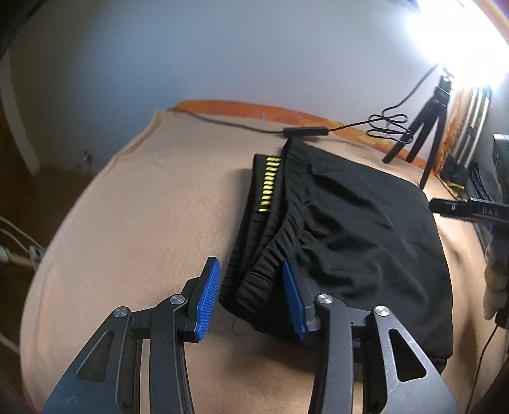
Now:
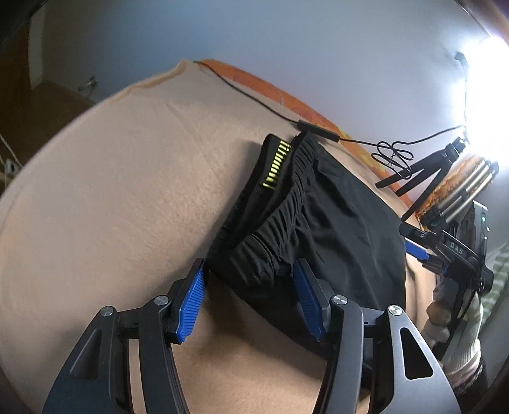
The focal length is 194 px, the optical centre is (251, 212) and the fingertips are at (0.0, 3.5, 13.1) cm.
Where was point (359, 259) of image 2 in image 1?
[385, 247]
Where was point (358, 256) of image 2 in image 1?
[383, 244]
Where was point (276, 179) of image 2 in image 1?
[271, 200]
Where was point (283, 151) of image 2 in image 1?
[272, 167]
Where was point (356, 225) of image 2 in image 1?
[372, 212]
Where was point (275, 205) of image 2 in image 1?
[274, 232]
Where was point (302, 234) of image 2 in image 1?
[310, 251]
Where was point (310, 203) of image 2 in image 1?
[314, 213]
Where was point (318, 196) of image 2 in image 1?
[321, 201]
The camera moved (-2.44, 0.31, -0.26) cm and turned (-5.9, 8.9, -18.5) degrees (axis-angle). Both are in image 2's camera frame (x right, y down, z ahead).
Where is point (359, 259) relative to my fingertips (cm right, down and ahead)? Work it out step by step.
In image 1: (385, 247)
Lens distortion: too large to triangulate
Depth by eye ≈ 17.3 cm
Right of the camera ≈ 11.1 cm
Down from the camera ≈ 4.9 cm
Offset = (right, down, depth) − fingertips = (11.1, 4.9, 17.3) − (0.0, 3.5, 13.1) = (11.1, 1.4, 4.2) cm
Between the fingers? no
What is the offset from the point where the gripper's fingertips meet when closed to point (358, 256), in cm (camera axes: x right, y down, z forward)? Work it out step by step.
In image 1: (383, 244)
Lens distortion: too large to triangulate
Depth by eye ≈ 17.5 cm
Right of the camera ≈ 11.0 cm
Down from the camera ≈ 4.5 cm
Offset = (right, down, depth) − fingertips = (11.0, 4.5, 17.5) − (0.0, 3.5, 13.1) = (11.0, 1.0, 4.4) cm
Between the fingers? no
